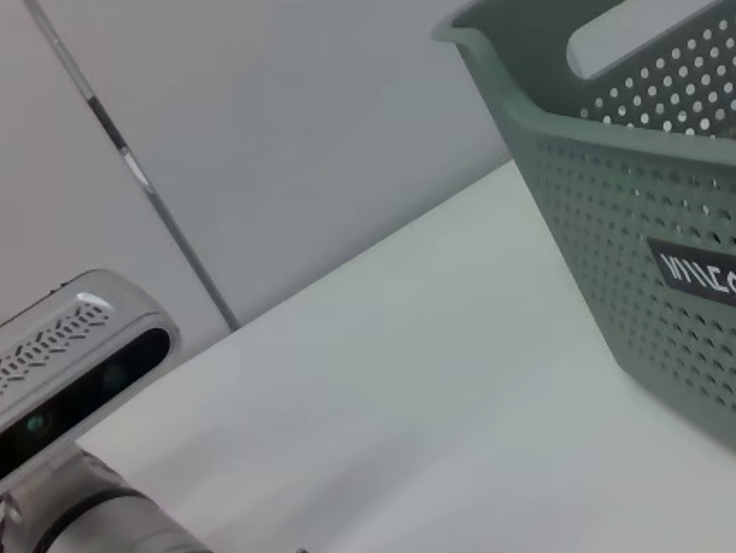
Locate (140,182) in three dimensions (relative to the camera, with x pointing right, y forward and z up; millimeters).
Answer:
(-180, 848, 75)

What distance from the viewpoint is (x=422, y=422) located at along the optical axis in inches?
23.06

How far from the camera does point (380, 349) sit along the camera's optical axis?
2.284 feet

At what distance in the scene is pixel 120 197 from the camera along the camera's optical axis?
0.85 m

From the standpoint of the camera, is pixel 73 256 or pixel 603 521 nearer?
pixel 603 521

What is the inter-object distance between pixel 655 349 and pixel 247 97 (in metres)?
0.50

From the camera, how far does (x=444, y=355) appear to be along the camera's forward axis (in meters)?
0.64

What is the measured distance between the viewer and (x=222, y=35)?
2.727ft

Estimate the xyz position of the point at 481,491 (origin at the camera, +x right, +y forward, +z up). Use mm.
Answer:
(54, 499, -102)

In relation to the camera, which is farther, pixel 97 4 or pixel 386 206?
pixel 386 206

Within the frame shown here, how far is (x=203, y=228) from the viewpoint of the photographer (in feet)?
2.86

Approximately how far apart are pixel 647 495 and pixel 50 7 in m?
0.58

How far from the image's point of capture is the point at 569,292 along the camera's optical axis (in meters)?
0.63

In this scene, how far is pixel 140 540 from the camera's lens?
0.40 metres

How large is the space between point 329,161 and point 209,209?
10.6cm

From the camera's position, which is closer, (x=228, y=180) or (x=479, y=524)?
(x=479, y=524)

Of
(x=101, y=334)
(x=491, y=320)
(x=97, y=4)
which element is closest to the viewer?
(x=101, y=334)

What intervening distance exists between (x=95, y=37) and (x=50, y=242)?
0.16m

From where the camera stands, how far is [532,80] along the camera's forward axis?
497 millimetres

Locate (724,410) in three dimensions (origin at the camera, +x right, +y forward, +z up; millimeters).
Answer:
(138, 399, -52)

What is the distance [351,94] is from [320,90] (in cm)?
2.7

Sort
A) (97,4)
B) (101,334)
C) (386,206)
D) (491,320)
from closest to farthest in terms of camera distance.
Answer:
(101,334) < (491,320) < (97,4) < (386,206)
